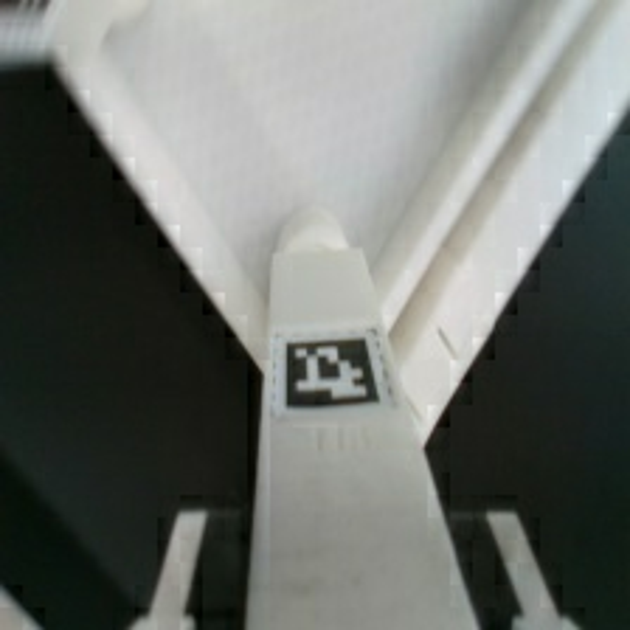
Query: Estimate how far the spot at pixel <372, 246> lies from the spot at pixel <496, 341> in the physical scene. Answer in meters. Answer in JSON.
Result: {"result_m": 0.065}
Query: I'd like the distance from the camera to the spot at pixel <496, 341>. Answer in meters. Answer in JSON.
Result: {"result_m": 0.205}
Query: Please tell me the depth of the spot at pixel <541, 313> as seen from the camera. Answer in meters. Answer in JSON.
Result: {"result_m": 0.205}
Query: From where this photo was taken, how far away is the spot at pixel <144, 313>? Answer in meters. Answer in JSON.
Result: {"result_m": 0.189}
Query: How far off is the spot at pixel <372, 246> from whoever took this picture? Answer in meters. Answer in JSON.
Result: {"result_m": 0.192}
